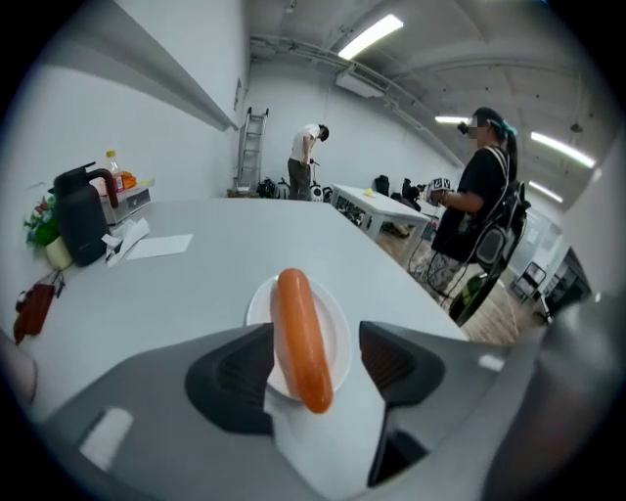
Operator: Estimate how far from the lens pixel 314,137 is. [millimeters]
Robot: 1586 millimeters
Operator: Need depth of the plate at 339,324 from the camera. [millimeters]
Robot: 185 millimeters
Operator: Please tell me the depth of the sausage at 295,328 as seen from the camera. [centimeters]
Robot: 14.2 centimeters
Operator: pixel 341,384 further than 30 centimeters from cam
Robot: no
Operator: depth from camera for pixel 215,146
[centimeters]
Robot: 147.3 centimeters
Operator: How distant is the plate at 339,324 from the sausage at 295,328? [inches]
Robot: 2.8 inches
